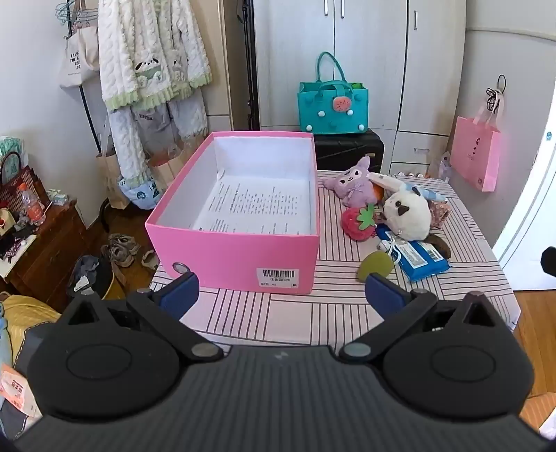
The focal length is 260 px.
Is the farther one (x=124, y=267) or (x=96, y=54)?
(x=124, y=267)

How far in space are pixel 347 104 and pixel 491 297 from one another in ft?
2.834

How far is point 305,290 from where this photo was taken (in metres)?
0.325

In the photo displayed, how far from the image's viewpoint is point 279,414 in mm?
39

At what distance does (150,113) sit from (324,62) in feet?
3.075

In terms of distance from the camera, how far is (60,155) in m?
0.967

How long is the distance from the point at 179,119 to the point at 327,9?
887 millimetres

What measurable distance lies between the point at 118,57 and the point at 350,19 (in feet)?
3.081

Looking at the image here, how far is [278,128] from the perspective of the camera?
4.002 ft

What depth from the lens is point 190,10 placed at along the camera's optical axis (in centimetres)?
82.9

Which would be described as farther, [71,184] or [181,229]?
[71,184]

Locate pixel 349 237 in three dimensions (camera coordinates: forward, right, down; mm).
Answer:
(415, 113, 36)

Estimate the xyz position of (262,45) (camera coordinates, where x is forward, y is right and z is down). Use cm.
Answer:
(96.6, -7.7, -74.8)

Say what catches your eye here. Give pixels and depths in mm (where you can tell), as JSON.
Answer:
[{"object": "blue tissue pack", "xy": [422, 259], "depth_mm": 348}, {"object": "green sponge", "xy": [377, 266]}, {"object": "red strawberry", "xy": [355, 224], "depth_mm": 395}, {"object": "striped table", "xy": [312, 320], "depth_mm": 301}, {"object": "pink box", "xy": [243, 257], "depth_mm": 289}, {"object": "purple plush", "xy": [356, 183], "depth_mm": 470}]

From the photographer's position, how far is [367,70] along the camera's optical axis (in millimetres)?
1011

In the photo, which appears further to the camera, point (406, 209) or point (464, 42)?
point (464, 42)

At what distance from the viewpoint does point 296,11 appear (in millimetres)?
861

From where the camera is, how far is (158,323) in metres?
0.065
